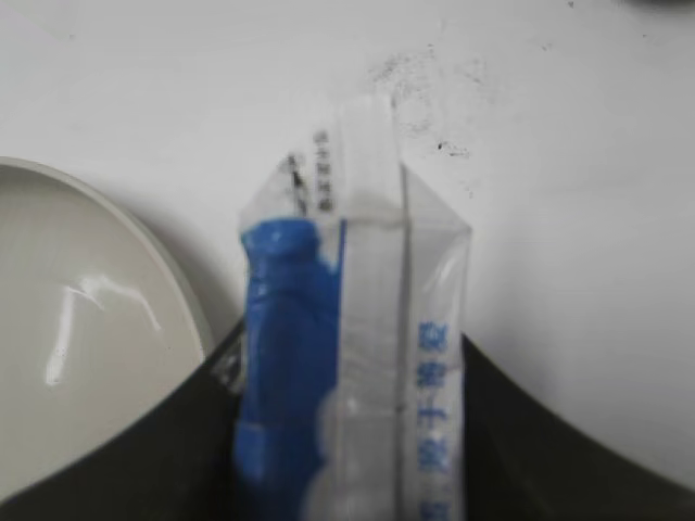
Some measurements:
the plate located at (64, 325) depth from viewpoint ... 7.6 inches.
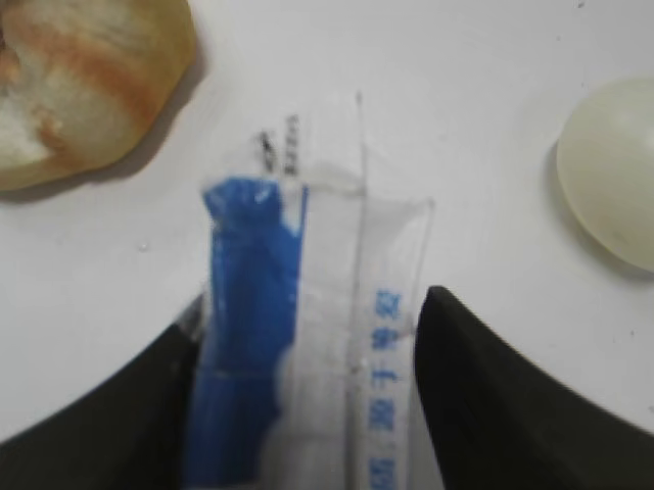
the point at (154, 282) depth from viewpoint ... 6.7 inches.
